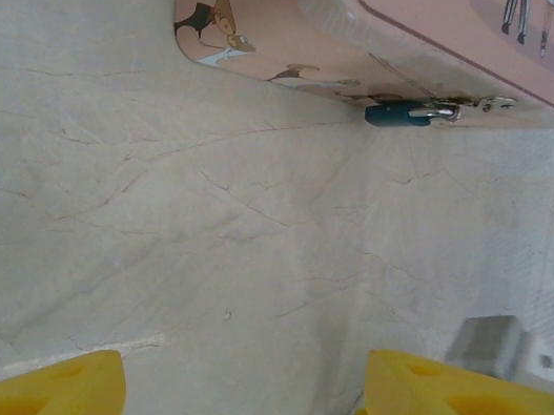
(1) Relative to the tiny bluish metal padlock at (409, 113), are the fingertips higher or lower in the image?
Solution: The fingertips are lower in the image.
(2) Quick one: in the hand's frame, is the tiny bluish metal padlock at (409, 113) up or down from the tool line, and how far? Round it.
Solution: Shift 0.03m up.
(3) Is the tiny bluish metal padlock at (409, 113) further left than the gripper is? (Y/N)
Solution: N
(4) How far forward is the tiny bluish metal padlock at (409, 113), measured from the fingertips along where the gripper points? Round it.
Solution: 0.14m or so.
